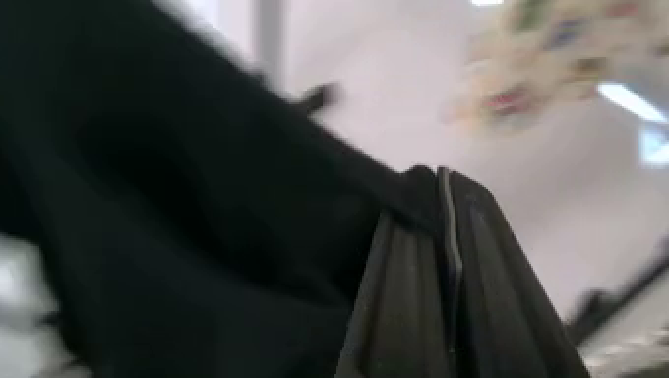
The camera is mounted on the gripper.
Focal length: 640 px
Question: Give the depth of pixel 644,233 relative to the camera. Report lengths in m.
Answer: 1.32 metres.

Question: Is the camera more than 3 metres away from pixel 485,160?
Answer: Nope.

Question: What depth would a depth sensor at the camera report for pixel 646,113 in m?
Answer: 1.49 metres.

